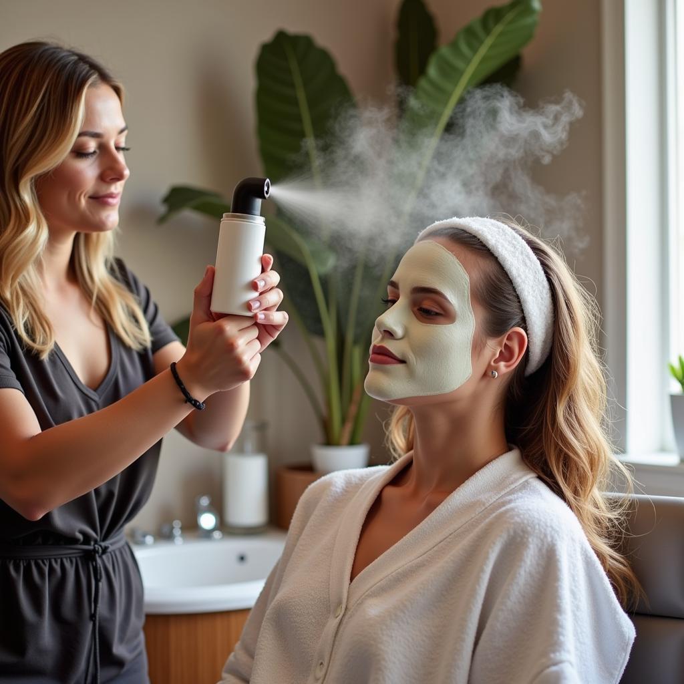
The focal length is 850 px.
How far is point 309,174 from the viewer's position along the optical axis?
260 cm

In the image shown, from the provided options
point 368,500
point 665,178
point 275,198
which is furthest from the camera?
point 275,198

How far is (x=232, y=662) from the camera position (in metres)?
1.40

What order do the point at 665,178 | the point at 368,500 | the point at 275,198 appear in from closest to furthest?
the point at 368,500 → the point at 665,178 → the point at 275,198

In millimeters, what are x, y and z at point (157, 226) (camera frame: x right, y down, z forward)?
(-562, -350, 2594)

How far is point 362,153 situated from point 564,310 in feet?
4.79

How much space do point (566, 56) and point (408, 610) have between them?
5.84 ft

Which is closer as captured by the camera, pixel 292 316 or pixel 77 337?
pixel 77 337

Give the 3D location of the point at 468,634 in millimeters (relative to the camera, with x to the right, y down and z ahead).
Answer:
(164, 380, 1108)

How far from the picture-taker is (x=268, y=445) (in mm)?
2846

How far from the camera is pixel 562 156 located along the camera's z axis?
2.38 m

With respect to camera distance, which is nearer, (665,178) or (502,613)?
(502,613)

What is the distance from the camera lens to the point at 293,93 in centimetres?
256

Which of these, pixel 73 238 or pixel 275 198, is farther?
pixel 275 198

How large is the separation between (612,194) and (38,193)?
4.72ft

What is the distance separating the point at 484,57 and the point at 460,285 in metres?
1.29

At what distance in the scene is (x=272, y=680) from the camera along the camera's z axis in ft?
4.18

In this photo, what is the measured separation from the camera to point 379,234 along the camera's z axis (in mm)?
2615

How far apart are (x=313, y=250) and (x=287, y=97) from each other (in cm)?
51

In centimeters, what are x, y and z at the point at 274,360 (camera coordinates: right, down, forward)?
(-22, 6, 284)

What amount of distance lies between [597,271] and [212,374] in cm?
142

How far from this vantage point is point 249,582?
2.37m

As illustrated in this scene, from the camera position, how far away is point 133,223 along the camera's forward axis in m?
2.55
